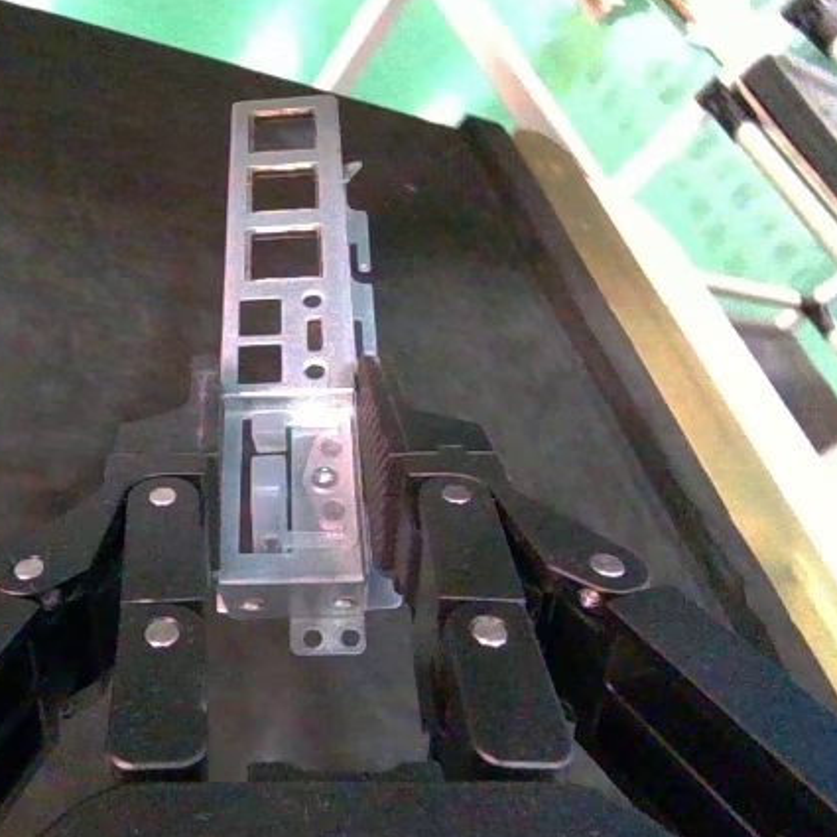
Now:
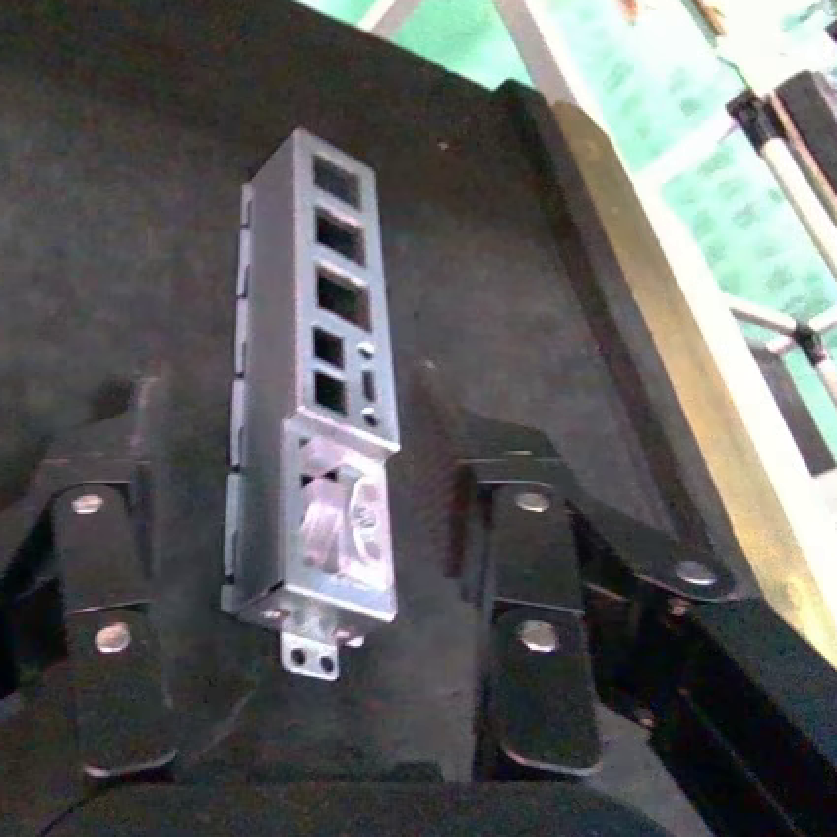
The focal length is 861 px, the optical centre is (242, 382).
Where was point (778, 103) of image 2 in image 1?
[745, 89]
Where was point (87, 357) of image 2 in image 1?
[99, 435]
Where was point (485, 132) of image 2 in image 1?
[450, 170]
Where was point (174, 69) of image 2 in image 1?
[150, 157]
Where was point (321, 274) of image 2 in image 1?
moved
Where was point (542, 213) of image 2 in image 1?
[514, 237]
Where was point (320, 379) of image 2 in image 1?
moved
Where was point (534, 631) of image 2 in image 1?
on the gripper
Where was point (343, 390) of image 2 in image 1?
moved
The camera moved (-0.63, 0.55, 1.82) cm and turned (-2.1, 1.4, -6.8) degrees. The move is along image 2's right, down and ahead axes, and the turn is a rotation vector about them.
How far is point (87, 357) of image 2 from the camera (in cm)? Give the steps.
In image 1: (99, 435)
Lens distortion: small
Corrected for the turn = (99, 435) rotated by (2.1, -1.4, 6.8) degrees = (74, 385)
Parallax in y = 385 - 357 = 28 px
Pixels from centre = 385 - 382 = 3 px
Depth = (focal length * move down - pixels from centre * move ahead) / parallax = (861 * 0.55 - 3 * 1.82) / 28 = (473.55 - 5.46) / 28 = 468.09 / 28 = 16.7 cm
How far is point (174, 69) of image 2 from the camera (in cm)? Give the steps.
In image 1: (150, 157)
Lens distortion: small
Corrected for the turn = (150, 157) rotated by (2.1, -1.4, 6.8) degrees = (157, 112)
Parallax in y = 112 - 69 = 43 px
Pixels from centre = 112 - 382 = -270 px
Depth = (focal length * move down - pixels from centre * move ahead) / parallax = (861 * 0.55 - (-270) * 1.82) / 43 = (473.55 - (-491.4)) / 43 = 964.95 / 43 = 22.4 cm
